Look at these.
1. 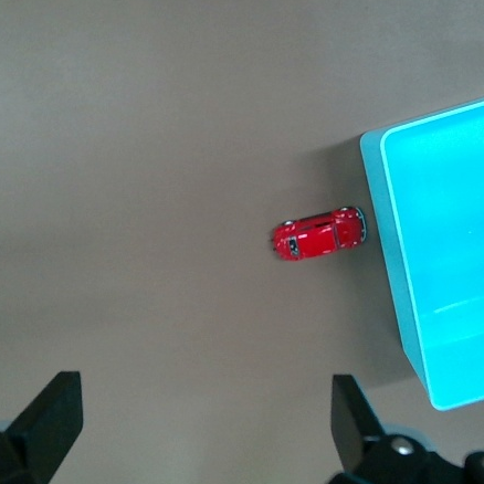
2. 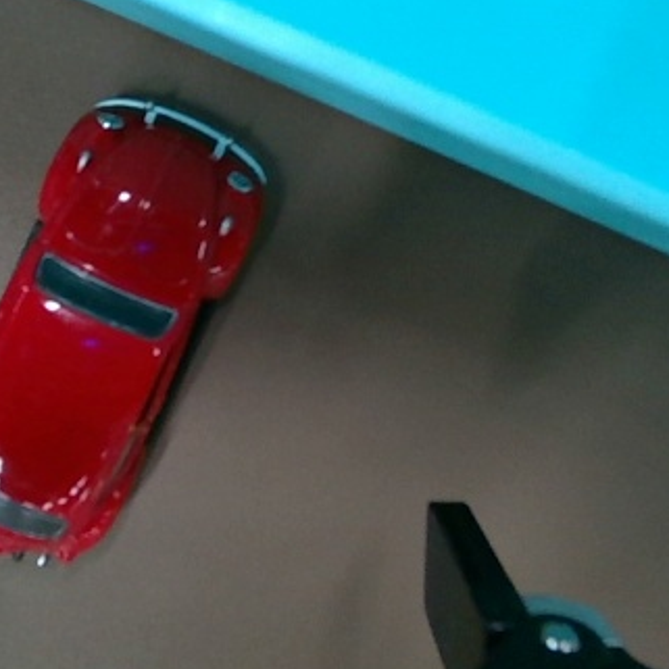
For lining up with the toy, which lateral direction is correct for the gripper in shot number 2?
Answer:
Left.
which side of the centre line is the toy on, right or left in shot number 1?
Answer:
Right.
